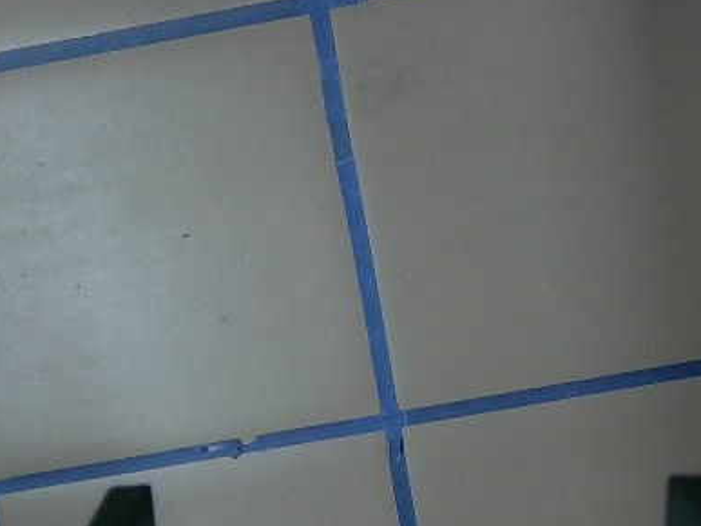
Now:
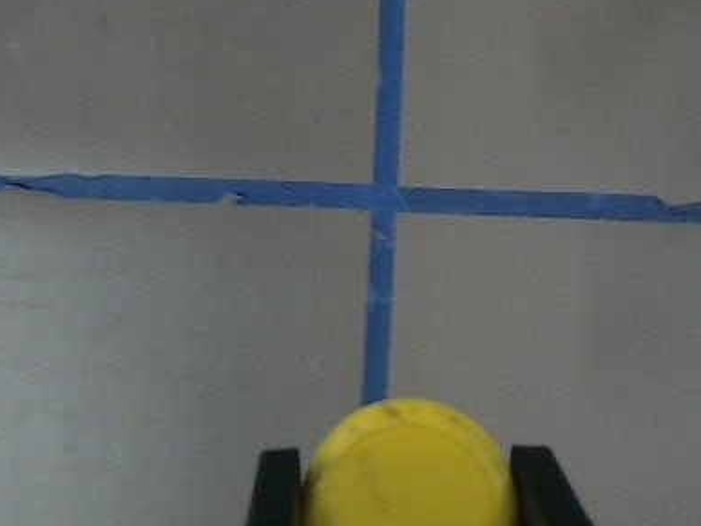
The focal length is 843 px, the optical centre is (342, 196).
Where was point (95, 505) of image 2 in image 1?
[591, 193]
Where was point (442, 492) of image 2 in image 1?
out of view
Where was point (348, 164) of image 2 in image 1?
out of view
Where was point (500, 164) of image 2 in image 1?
out of view
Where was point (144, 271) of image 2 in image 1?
[602, 12]
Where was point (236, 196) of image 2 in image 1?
out of view
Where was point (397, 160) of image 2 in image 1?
out of view
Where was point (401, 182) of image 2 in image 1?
out of view
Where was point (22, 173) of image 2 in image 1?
out of view
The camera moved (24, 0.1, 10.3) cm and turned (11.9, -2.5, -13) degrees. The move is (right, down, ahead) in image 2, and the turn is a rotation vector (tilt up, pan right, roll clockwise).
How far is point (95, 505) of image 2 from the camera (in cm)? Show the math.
In image 1: (591, 193)
Lens distortion: small
With the camera's turn undone = (591, 193) rotated by (-11.9, 2.5, 13) degrees = (613, 434)
Shift in x = 613 − 95 = 518 px
Pixels from centre = 613 − 342 = 271 px
Depth = (focal length × move right − pixels from centre × move ahead) / shift = (843 × 24 − 271 × 10.3) / 518 = (20232 − 2791.3) / 518 = 17440.7 / 518 = 33.7 cm
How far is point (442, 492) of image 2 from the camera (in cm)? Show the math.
In image 1: out of view, so can't triangulate
Estimated depth ≈ 14.3 cm
